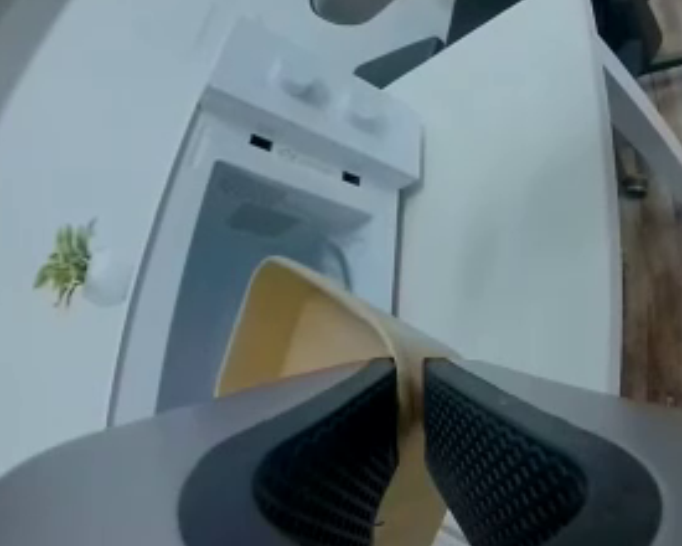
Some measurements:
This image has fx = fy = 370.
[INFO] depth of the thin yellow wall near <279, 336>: 24 cm
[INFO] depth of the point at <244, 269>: 58 cm
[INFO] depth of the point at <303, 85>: 32 cm
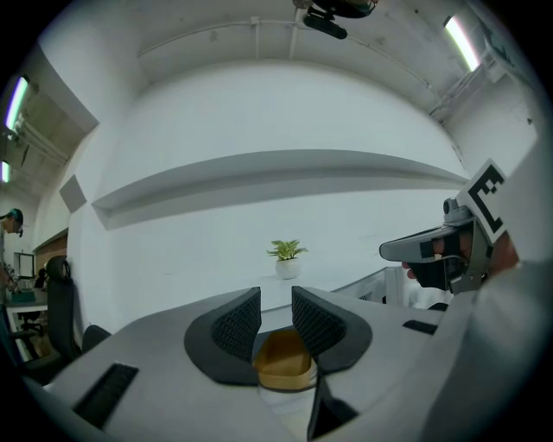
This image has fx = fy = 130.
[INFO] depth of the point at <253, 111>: 57 cm
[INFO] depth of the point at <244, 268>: 54 cm
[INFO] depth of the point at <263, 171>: 64 cm
